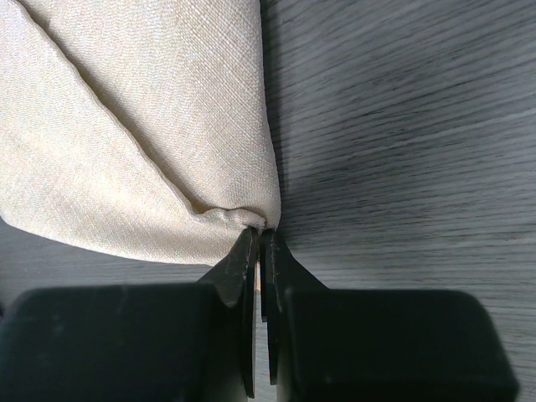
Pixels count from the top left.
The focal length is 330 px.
To be level with the cloth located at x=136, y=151, the gripper must still advance 3.6 centimetres.
The left/right displacement of the cloth relative to the tool tip is 6.1 centimetres to the left.
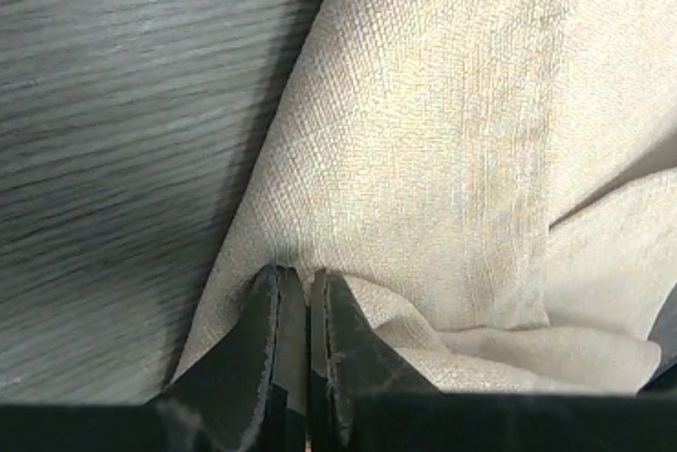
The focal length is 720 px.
To be level with the cloth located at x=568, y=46, the gripper must still advance 6.1 centimetres.
The left/right displacement of the cloth relative to the tool tip is 6.5 centimetres to the right.
